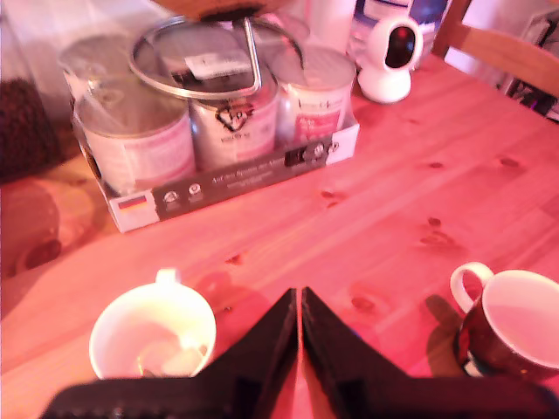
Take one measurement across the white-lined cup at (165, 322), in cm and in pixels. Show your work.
Actual size: about 8.1 cm
Endpoints: (94, 324), (215, 321)
Apparent size = sqrt((215 - 94)^2 + (324 - 321)^2) = 121 px
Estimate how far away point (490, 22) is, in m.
1.01
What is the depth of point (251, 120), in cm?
39.7
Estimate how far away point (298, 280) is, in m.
0.40
